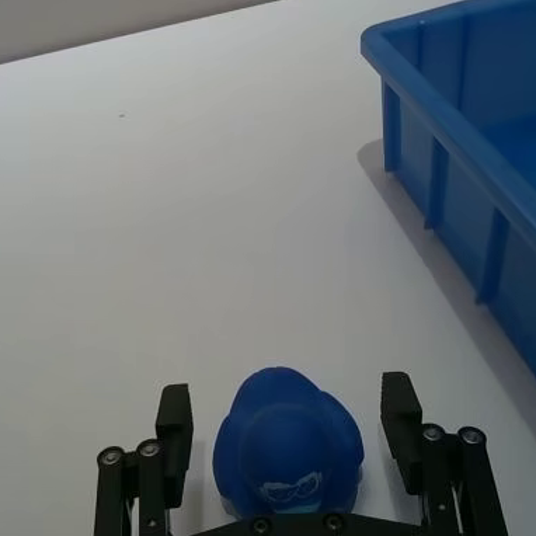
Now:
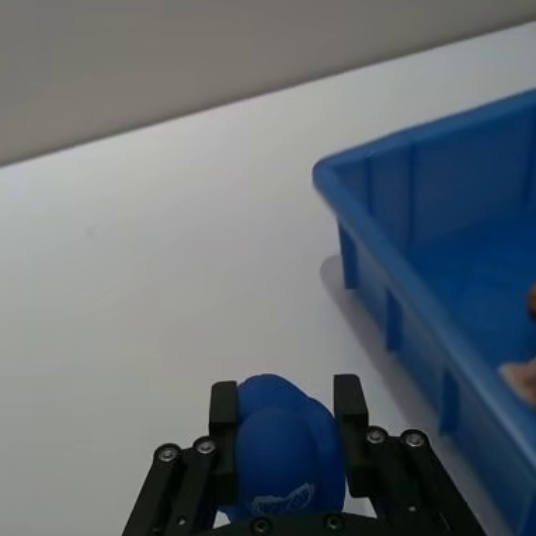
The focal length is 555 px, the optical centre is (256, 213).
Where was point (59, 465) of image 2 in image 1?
[90, 319]
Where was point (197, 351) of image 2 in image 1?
[229, 225]
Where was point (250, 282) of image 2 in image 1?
[285, 165]
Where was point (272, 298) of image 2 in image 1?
[308, 180]
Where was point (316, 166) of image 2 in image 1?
[365, 32]
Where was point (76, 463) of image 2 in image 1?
[106, 319]
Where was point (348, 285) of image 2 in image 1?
[388, 166]
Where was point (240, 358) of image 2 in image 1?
[273, 233]
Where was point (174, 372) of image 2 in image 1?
[205, 243]
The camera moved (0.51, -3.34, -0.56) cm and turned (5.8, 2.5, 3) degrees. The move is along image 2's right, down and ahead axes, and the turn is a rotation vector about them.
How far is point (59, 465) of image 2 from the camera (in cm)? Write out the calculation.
Match in image 1: (90, 319)
Lens distortion: small
Corrected for the turn = (90, 319) rotated by (-5.8, -2.5, -3) degrees = (66, 390)
Disparity in y = 390 - 465 = -75 px
Pixels from centre = 390 - 213 = 177 px
Depth = (focal length * move down - pixels from centre * move ahead) / disparity = (555 * (-3.34) - 177 * (-0.56)) / (-75) = (-1853.7 - (-99.12)) / (-75) = -1754.58 / (-75) = 23.4 cm
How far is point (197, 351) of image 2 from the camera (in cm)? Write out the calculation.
Match in image 1: (229, 225)
Lens distortion: small
Corrected for the turn = (229, 225) rotated by (-5.8, -2.5, -3) degrees = (207, 284)
Disparity in y = 284 - 351 = -67 px
Pixels from centre = 284 - 213 = 71 px
Depth = (focal length * move down - pixels from centre * move ahead) / disparity = (555 * (-3.34) - 71 * (-0.56)) / (-67) = (-1853.7 - (-39.76)) / (-67) = -1813.94 / (-67) = 27.1 cm
